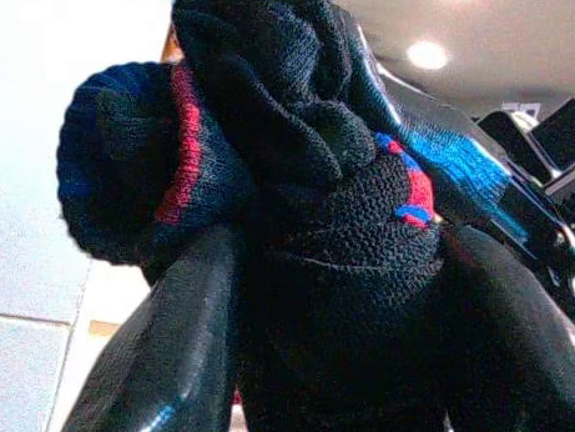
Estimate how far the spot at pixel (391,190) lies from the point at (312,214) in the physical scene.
13 mm.

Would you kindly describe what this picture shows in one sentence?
A close-up view shows dark knitted fabric with red and blue accents bunched up by two black gripper fingers, with a pale ceiling behind.

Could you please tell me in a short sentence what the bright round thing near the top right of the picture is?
It is a lit ceiling light.

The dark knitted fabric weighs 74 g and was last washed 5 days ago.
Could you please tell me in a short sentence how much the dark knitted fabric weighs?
The dark knitted fabric weighs 74 g.

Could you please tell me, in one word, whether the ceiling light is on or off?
On

